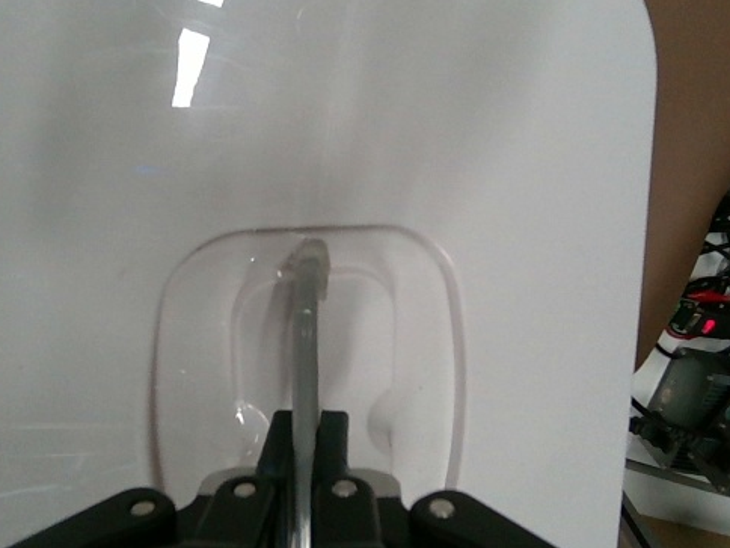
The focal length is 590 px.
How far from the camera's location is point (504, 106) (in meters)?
0.167

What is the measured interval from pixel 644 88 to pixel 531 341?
0.265 ft

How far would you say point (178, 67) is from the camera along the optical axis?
0.147 m

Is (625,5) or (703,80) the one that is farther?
(703,80)

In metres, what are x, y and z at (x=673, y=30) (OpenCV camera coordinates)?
(0.260, -0.205, 0.488)

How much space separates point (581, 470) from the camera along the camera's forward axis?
7.53 inches

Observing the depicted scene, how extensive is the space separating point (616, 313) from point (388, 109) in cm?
9.3

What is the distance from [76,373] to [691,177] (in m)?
0.553

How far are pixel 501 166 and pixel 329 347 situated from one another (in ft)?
0.240

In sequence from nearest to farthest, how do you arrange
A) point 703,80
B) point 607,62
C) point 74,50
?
point 74,50, point 607,62, point 703,80

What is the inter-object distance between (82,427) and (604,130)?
0.567 ft

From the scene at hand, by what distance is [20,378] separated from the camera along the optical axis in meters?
0.159

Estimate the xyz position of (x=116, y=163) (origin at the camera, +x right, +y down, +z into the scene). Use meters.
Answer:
(-0.066, -0.029, 0.153)

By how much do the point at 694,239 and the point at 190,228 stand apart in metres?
0.548

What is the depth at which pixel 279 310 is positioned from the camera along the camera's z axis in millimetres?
166

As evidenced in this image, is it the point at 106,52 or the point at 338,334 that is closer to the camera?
the point at 106,52

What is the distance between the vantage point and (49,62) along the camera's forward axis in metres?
0.141

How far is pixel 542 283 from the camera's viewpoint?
7.06 inches

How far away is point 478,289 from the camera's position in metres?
0.179

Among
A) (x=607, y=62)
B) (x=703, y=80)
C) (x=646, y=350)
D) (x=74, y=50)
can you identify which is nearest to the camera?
(x=74, y=50)

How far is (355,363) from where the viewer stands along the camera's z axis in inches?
6.92

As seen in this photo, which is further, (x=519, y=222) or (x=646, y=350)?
(x=646, y=350)

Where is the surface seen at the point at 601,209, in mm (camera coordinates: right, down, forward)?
(70, -19, 174)
